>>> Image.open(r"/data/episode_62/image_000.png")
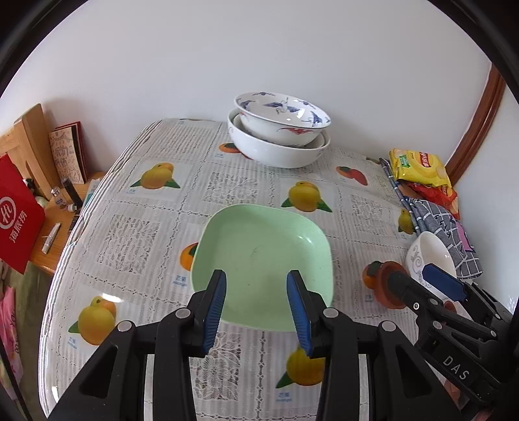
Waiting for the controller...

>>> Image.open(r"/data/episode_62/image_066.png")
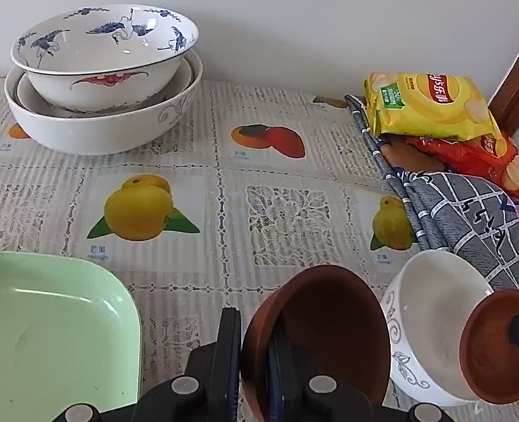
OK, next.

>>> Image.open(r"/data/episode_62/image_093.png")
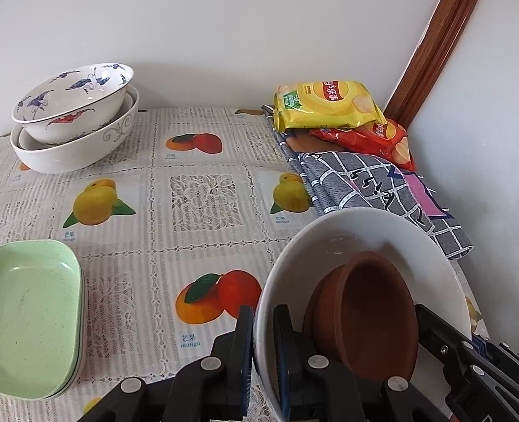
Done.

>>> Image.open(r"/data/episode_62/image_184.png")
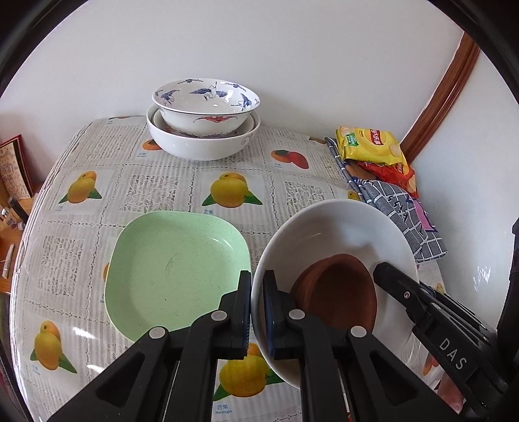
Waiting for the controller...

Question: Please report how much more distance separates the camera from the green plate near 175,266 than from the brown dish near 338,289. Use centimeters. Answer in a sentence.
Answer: The front-to-back separation from the brown dish near 338,289 back to the green plate near 175,266 is 8.3 cm.

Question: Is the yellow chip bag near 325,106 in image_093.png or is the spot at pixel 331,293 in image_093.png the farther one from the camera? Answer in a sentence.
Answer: For the yellow chip bag near 325,106 in image_093.png versus the spot at pixel 331,293 in image_093.png, the deeper object is the yellow chip bag near 325,106 in image_093.png.

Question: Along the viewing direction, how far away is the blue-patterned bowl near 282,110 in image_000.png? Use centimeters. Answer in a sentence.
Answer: The blue-patterned bowl near 282,110 in image_000.png lies at roughly 38.4 cm from the camera.

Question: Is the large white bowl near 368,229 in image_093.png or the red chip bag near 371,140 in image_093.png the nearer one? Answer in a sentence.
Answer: Looking at the large white bowl near 368,229 in image_093.png and the red chip bag near 371,140 in image_093.png, the camera sits closer to the large white bowl.

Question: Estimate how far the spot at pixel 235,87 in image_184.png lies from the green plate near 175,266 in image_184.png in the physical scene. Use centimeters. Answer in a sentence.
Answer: distance from the green plate near 175,266 in image_184.png to the spot at pixel 235,87 in image_184.png is roughly 33.7 cm

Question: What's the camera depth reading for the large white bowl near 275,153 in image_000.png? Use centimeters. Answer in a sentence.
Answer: From where the picture was taken, the large white bowl near 275,153 in image_000.png is about 28.9 cm away.

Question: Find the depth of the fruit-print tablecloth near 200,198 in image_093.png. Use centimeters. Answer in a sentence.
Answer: The range from the camera to the fruit-print tablecloth near 200,198 in image_093.png is 29.9 cm.

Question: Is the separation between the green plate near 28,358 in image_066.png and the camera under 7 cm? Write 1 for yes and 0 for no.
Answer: 0

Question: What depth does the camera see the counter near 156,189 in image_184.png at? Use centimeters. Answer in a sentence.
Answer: The estimated depth of the counter near 156,189 in image_184.png from the camera is 25.9 cm.

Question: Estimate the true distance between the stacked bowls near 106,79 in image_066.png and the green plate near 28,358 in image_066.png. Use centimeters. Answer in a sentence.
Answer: Measured point to point, the stacked bowls near 106,79 in image_066.png and the green plate near 28,358 in image_066.png are 20.3 cm apart.

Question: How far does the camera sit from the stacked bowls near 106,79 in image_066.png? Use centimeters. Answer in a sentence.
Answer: The depth at the stacked bowls near 106,79 in image_066.png is 22.8 cm.

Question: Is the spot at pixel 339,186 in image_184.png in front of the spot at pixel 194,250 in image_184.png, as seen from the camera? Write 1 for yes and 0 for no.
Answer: 0

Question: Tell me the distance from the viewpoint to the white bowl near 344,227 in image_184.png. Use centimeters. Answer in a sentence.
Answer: Along the camera's viewing axis, the white bowl near 344,227 in image_184.png is 13.3 cm out.

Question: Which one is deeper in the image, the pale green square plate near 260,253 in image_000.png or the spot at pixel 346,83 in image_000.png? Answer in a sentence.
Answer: Between the pale green square plate near 260,253 in image_000.png and the spot at pixel 346,83 in image_000.png, the one that lies farther from the camera is the spot at pixel 346,83 in image_000.png.

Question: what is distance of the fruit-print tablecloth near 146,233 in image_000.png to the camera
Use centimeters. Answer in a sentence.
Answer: Looking through the camera, the fruit-print tablecloth near 146,233 in image_000.png is about 23.3 cm away.

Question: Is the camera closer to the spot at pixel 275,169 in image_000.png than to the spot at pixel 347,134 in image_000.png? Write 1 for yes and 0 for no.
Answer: 1

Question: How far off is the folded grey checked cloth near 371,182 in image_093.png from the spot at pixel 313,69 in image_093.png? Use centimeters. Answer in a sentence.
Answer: Going straight from the spot at pixel 313,69 in image_093.png to the folded grey checked cloth near 371,182 in image_093.png covers 28.1 cm.

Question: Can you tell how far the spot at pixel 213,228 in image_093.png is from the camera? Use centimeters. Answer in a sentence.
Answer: Seen from the camera, the spot at pixel 213,228 in image_093.png lies at a depth of 27.7 cm.

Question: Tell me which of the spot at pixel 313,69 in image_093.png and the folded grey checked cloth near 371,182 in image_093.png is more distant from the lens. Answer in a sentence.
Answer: Between the spot at pixel 313,69 in image_093.png and the folded grey checked cloth near 371,182 in image_093.png, the greater distance from the camera belongs to the spot at pixel 313,69 in image_093.png.

